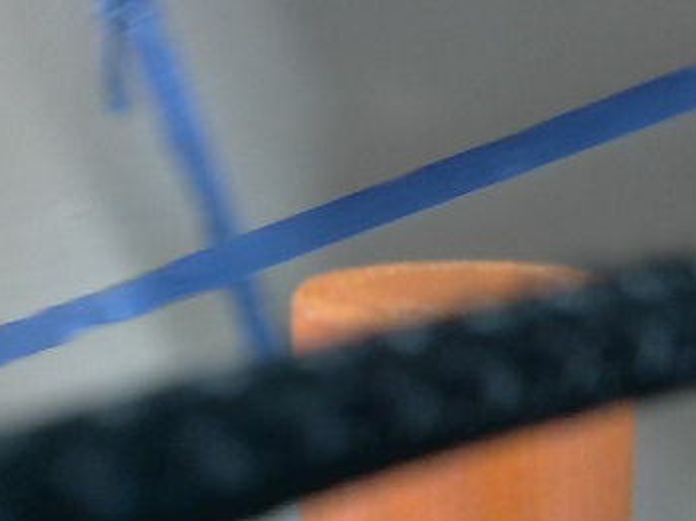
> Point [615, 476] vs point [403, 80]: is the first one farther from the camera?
Nope.
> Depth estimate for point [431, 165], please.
About 227 millimetres.
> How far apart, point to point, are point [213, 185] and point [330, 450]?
About 123 millimetres.
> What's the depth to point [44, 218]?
About 236 millimetres.
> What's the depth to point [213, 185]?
About 231 millimetres.
